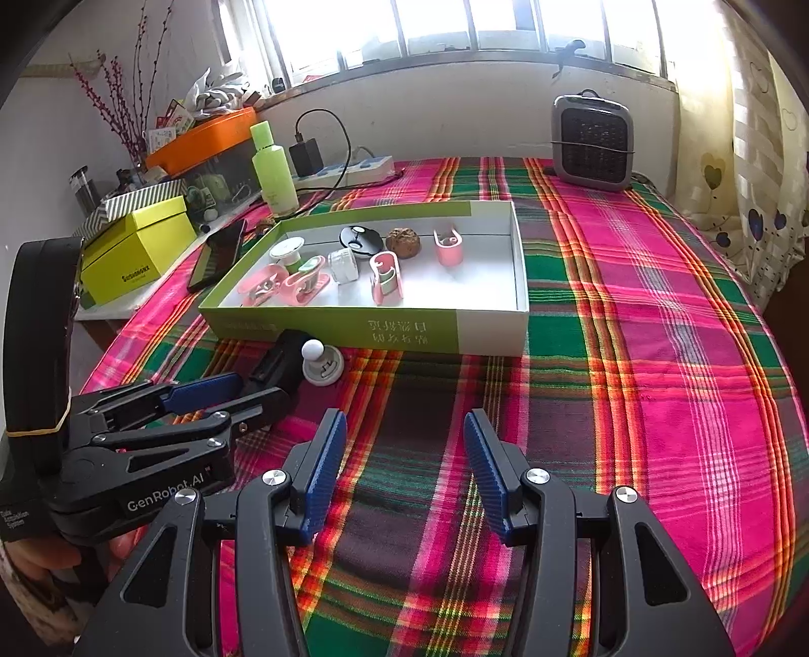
Question: What distance separates the white knob at <313, 347> from the camera, in centimetres? Just the number.
Answer: 16.4

Question: Which of these two is further from the camera: the black phone, the box at <459, 297>?
Answer: black phone

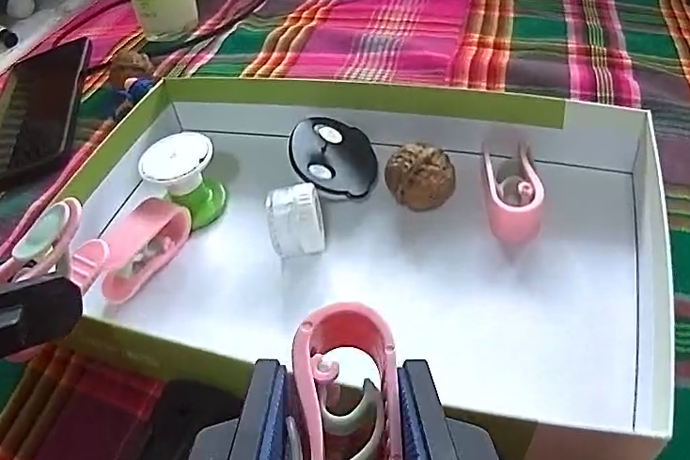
Question: What distance separates the walnut at <419, 173> from the camera, in centimetres? Just the number.
Answer: 22.7

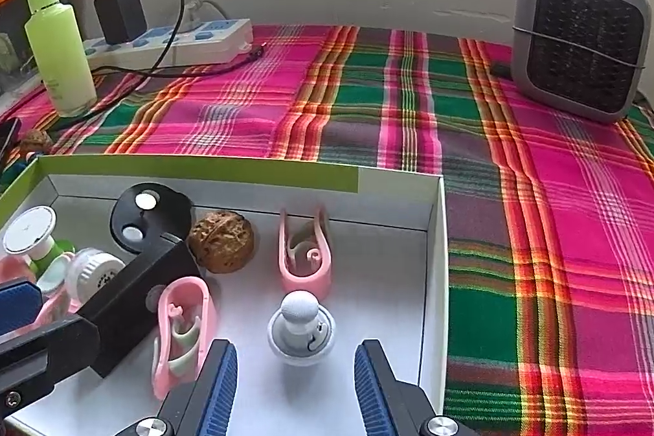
Question: What distance separates the walnut at <221, 240> from the camera, in centimetres? Just the number.
Answer: 16.9

